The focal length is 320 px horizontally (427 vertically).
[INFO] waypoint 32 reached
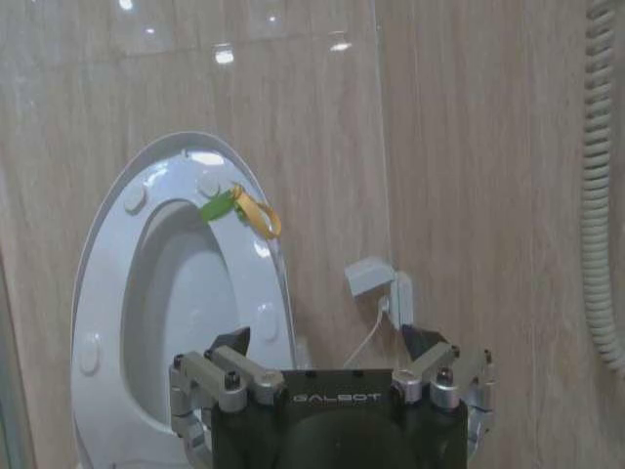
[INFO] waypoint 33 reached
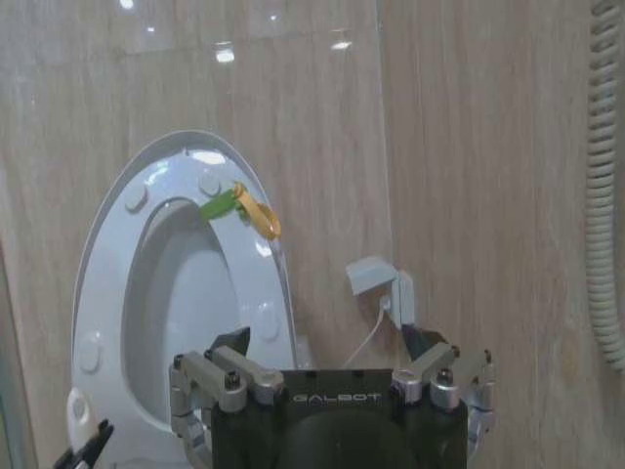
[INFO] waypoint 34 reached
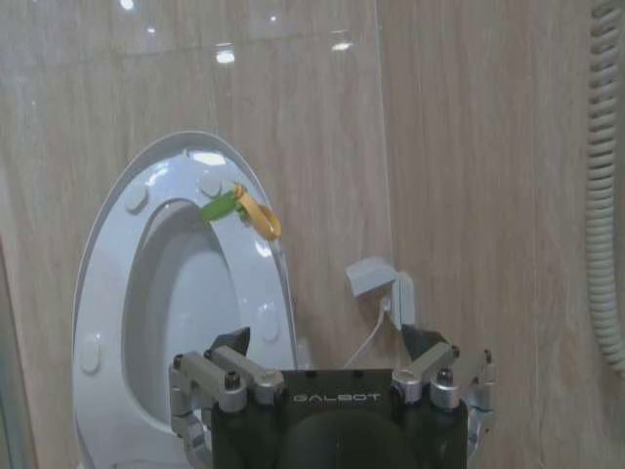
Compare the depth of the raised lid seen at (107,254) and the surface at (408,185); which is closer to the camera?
The raised lid seen at (107,254).

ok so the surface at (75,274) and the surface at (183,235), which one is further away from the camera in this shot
The surface at (75,274) is farther.

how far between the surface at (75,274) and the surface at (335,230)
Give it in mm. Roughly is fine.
Best guess: 754 mm.

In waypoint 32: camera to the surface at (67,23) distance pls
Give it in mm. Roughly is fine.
Close to 826 mm.

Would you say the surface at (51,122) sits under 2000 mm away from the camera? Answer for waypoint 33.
Yes

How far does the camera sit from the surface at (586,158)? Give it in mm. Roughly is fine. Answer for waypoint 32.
Roughly 301 mm from the viewpoint.

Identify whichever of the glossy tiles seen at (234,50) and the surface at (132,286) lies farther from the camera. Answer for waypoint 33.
My answer is the glossy tiles seen at (234,50).

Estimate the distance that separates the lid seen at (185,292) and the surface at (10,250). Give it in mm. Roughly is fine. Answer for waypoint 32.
639 mm

